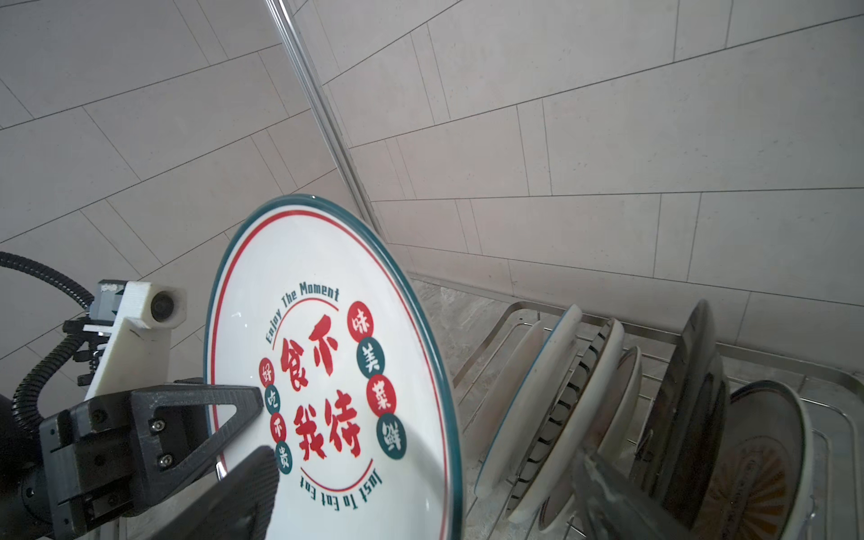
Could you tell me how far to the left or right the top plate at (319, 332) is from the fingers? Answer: For the fingers to line up with the top plate at (319, 332), the hand should shift 4.8 centimeters left.
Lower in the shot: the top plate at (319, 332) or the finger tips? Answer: In the shot, the finger tips appear lower than the top plate at (319, 332).
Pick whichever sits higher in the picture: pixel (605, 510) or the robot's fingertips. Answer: The robot's fingertips are higher in the picture.
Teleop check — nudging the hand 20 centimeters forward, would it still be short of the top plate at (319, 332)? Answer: no
